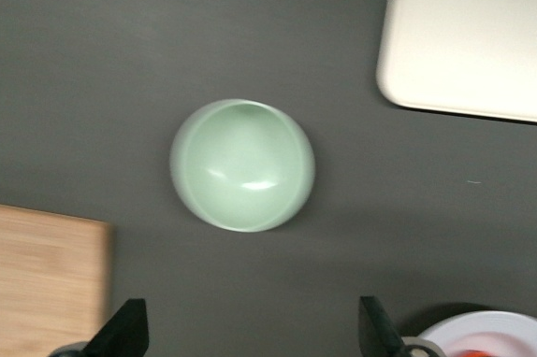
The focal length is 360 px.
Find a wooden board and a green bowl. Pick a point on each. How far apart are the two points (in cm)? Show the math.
Wooden board: pixel (40, 262), depth ~ 44.1 cm
Green bowl: pixel (243, 166), depth ~ 41.9 cm
Offset across the image ~ 27.7 cm
Depth offset = 44.1 - 41.9 = 2.2 cm
Total distance = sqrt(offset across the image**2 + depth offset**2) = sqrt(27.7**2 + 2.2**2) = 27.8 cm
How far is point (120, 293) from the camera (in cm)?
45.8
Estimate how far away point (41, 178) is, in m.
0.434
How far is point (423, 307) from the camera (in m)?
0.451
